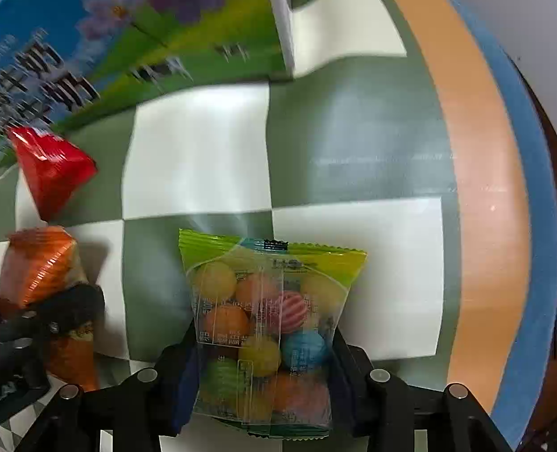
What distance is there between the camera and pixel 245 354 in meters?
0.090

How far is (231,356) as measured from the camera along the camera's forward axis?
0.294 feet

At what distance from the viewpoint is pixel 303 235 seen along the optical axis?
0.363ft

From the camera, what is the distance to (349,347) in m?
0.090

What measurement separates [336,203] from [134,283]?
10.2cm

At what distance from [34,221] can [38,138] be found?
3.32 inches

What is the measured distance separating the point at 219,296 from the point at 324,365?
0.046 metres

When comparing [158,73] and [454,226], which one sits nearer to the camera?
[454,226]

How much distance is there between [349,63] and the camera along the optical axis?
0.117 meters

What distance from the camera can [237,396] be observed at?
3.40 inches

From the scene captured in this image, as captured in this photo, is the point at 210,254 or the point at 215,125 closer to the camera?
the point at 210,254

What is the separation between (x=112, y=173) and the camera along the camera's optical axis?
13.7cm

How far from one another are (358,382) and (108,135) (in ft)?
0.601

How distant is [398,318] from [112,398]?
0.352 feet

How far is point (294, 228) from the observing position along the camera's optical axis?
0.368 feet

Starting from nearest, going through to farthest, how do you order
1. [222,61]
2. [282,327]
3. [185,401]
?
[185,401]
[282,327]
[222,61]

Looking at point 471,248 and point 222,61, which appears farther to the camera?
point 222,61

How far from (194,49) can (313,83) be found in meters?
0.060

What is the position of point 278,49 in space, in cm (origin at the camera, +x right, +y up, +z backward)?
(0.1, 8.5, -11.3)

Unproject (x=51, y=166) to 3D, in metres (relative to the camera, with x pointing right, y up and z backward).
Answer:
(-0.128, 0.038, -0.115)

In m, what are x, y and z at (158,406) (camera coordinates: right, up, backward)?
(-0.033, -0.050, -0.059)

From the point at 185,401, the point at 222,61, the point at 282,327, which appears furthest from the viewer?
the point at 222,61

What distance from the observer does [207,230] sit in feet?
0.393
